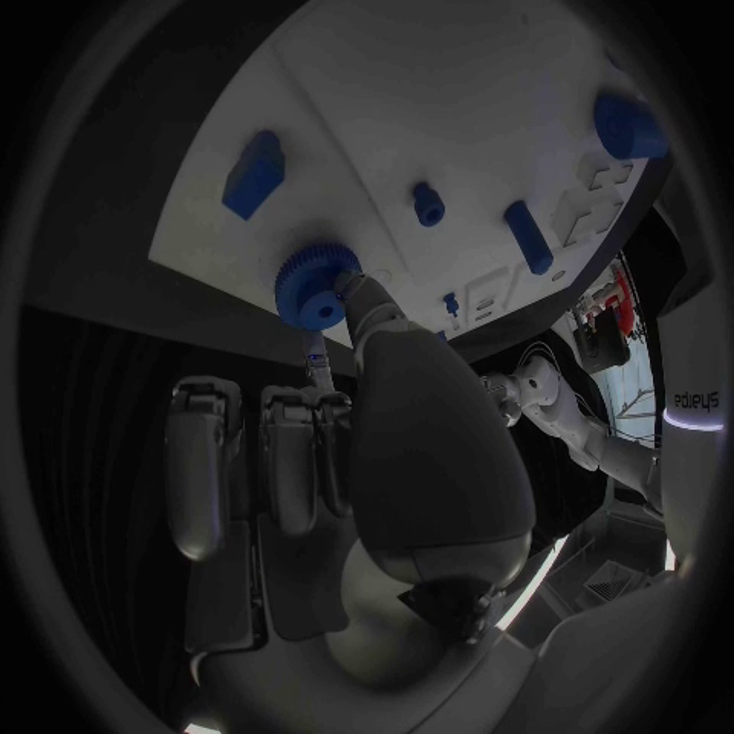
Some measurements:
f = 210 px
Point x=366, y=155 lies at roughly 7 centimeters from the camera.
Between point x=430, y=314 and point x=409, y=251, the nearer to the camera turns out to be point x=409, y=251.
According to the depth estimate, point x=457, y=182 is 8 centimeters from the camera.
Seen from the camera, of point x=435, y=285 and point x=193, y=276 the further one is point x=435, y=285.
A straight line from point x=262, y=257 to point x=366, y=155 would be 8 centimeters long.
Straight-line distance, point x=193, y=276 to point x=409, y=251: 15 centimeters.
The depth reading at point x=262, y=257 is 11 centimeters.
